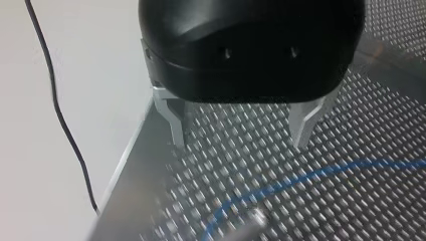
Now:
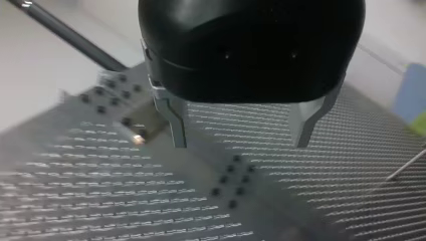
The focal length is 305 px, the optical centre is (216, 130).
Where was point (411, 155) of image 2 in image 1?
out of view
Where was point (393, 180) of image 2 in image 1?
out of view
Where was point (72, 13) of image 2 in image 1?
out of view
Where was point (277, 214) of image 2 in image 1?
[379, 64]
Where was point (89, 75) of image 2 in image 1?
out of view
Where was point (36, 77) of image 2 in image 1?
out of view
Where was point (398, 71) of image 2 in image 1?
out of view
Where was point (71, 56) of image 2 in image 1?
out of view
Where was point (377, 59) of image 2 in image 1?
out of view
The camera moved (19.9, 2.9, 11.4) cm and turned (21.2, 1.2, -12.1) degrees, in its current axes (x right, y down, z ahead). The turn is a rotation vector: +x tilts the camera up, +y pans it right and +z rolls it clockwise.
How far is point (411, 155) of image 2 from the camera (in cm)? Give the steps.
Match in image 1: out of view, so can't triangulate
Estimated depth ≈ 85.9 cm
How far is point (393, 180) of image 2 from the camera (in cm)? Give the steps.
Match in image 1: out of view, so can't triangulate
Estimated depth ≈ 70.9 cm
